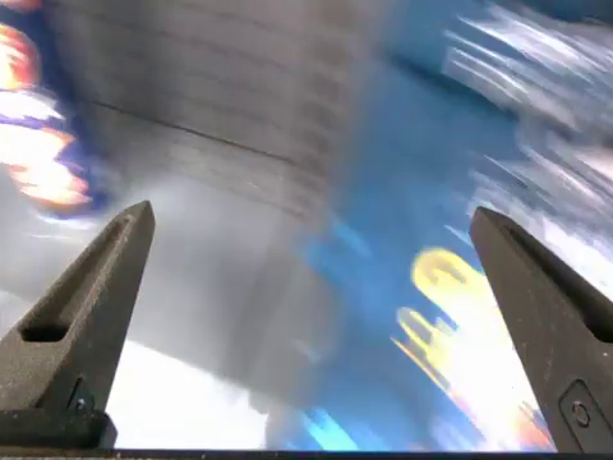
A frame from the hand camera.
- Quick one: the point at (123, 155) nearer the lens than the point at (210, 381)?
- No.
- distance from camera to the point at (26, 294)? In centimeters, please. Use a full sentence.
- In this image, the depth of the point at (26, 294) is roughly 33 cm.
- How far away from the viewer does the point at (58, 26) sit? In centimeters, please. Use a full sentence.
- The point at (58, 26) appears at a camera distance of 24 cm.
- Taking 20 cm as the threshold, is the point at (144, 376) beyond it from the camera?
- Yes.
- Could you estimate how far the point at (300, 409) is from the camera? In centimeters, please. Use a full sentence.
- The point at (300, 409) sits 30 cm from the camera.
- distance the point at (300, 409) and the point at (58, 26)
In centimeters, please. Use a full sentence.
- The estimated distance from the point at (58, 26) to the point at (300, 409) is 29 cm.
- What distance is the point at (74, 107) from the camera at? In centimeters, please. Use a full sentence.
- The point at (74, 107) has a depth from the camera of 28 cm.
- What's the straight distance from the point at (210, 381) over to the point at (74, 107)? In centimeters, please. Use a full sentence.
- From the point at (210, 381) to the point at (74, 107) it is 21 cm.
